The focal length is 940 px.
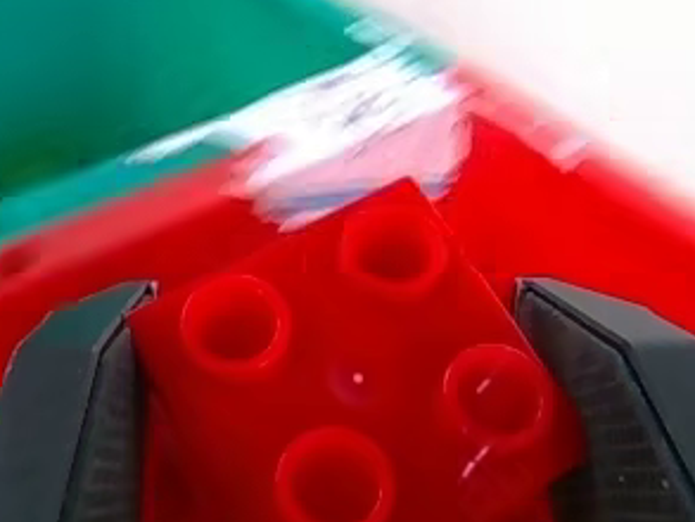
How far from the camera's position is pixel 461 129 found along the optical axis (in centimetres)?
22.4

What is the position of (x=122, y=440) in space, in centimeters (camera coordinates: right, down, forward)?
(-1.9, 1.5, 7.7)

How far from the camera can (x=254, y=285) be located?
0.084 m

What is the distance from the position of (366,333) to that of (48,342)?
28 mm

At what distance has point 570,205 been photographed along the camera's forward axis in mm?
214

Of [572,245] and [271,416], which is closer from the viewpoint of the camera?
[271,416]

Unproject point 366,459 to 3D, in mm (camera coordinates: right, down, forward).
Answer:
(1, 16, 77)

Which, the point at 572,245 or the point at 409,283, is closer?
the point at 409,283

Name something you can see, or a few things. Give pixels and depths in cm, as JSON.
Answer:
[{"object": "red studded brick", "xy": [356, 425], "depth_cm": 8.0}]

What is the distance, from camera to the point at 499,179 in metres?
0.224

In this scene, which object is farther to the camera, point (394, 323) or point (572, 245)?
point (572, 245)

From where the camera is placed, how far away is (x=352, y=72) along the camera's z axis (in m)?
0.225

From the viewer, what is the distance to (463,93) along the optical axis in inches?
8.84

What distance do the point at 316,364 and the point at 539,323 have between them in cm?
2.3

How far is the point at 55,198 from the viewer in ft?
0.554

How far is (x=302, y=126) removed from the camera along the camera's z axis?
0.205 meters

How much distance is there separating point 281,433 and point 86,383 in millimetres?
17
